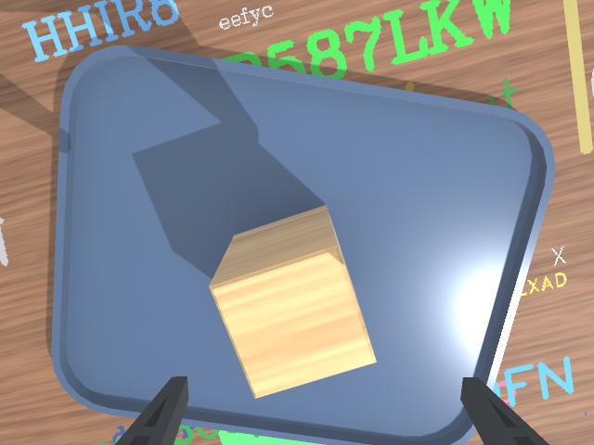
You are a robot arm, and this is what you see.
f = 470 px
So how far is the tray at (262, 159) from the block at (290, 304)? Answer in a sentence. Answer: It's about 8.9 cm.
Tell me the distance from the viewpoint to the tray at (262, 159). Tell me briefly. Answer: Approximately 23.7 cm.
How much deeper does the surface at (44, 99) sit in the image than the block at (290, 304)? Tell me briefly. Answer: by 5.7 cm
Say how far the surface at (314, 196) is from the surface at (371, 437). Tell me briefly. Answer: Looks like 14.8 cm.
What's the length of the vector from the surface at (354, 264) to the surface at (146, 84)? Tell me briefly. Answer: Just about 14.0 cm.
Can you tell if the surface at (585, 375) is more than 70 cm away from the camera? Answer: No
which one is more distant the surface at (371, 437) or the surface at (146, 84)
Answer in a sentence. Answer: The surface at (371, 437), it's more distant.
